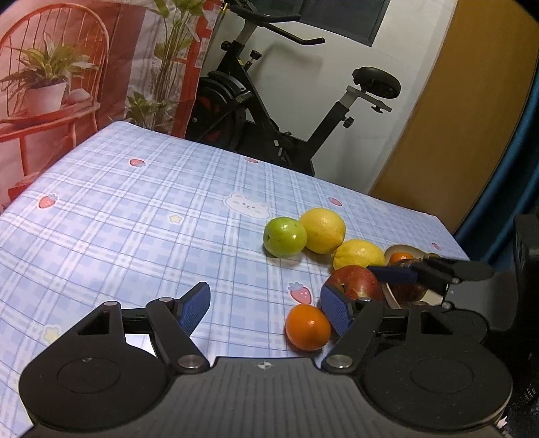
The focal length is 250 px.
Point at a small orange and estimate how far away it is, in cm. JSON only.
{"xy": [307, 327], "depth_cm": 18.3}
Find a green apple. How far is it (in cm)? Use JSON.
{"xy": [285, 236], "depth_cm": 26.4}
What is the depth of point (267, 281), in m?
0.255
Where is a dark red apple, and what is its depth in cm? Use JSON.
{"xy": [358, 282], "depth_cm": 21.1}
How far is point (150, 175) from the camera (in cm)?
33.6
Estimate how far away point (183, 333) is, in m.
0.074
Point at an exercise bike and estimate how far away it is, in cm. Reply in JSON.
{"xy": [227, 93], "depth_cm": 107.9}
